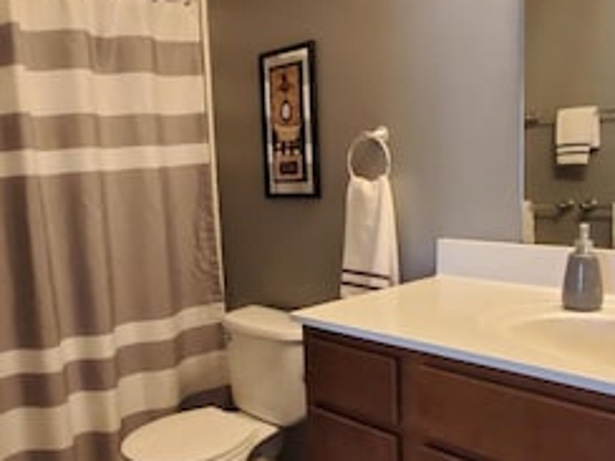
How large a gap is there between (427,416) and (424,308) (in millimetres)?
284

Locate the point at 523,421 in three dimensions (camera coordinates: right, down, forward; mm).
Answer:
(355, 318, 1106)

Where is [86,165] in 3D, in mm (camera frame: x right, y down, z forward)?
(-719, -212, 2124)

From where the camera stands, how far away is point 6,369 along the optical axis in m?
2.01

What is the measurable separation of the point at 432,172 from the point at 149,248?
41.2 inches

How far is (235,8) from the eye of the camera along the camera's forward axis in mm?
2296

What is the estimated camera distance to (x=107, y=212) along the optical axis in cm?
218

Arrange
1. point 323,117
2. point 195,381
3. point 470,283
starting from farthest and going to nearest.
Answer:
1. point 195,381
2. point 323,117
3. point 470,283

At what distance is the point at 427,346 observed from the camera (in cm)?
121

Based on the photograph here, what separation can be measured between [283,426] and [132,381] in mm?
606

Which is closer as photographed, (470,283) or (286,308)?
(470,283)

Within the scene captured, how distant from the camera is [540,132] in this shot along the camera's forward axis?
1613 millimetres

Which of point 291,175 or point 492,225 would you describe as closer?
point 492,225

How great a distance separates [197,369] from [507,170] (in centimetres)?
138

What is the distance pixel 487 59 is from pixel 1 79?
55.3 inches

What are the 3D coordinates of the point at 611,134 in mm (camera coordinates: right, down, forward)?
(678, -214, 1518)

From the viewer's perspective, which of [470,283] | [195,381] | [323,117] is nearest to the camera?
[470,283]

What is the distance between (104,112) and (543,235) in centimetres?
142

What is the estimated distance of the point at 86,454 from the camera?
2.18m

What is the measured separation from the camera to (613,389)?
0.99 m

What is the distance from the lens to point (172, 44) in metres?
2.35

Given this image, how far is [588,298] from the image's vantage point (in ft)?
4.66
